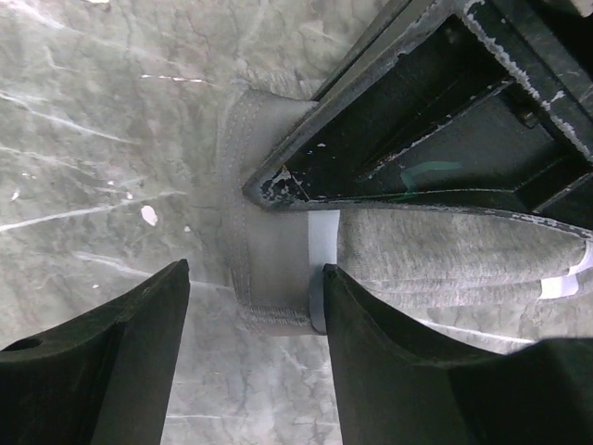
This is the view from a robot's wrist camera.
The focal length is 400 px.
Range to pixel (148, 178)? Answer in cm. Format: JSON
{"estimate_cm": 14.5}
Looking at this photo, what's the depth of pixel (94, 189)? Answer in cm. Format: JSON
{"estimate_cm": 14.1}
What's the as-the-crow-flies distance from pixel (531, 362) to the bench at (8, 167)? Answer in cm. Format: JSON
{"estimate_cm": 15.6}
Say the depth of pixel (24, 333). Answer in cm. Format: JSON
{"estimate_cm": 15.6}
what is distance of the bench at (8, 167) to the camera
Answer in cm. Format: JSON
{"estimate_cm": 13.1}
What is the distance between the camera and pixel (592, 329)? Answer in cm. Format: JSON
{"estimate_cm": 24.5}
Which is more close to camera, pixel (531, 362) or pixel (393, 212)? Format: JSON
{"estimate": "pixel (531, 362)"}
